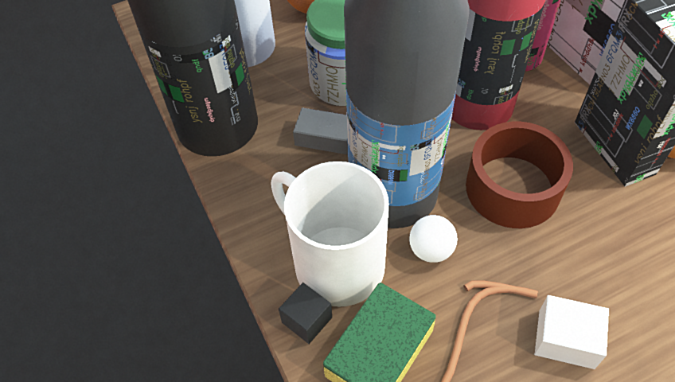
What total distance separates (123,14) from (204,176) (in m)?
0.274

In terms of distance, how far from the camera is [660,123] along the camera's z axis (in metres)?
0.580

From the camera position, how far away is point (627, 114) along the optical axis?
0.618 m

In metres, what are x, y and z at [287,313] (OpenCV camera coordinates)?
(-0.042, 0.103, 0.563)

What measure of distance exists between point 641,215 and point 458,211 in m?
0.174

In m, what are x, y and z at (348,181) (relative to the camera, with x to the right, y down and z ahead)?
(0.009, -0.009, 0.573)

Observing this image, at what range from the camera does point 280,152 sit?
697 mm

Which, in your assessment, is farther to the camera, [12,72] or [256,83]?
[12,72]

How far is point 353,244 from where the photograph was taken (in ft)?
1.683

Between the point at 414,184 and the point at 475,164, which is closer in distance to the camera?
the point at 414,184

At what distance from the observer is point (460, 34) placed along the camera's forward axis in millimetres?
461

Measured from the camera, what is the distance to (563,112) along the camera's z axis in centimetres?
71.5

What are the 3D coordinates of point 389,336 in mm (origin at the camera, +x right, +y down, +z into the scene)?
(43, 119, 548)

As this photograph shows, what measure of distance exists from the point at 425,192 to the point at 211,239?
1.070 meters

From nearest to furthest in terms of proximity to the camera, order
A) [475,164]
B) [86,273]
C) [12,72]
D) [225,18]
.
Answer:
[225,18], [475,164], [86,273], [12,72]

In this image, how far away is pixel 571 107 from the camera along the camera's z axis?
71.9 centimetres

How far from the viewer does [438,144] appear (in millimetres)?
554

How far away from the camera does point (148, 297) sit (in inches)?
59.84

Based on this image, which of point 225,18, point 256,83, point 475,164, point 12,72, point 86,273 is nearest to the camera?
point 225,18

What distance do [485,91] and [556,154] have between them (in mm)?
91

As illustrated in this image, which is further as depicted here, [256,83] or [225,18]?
[256,83]

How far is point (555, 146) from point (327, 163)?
22.9 centimetres

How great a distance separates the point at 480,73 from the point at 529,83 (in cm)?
12.7
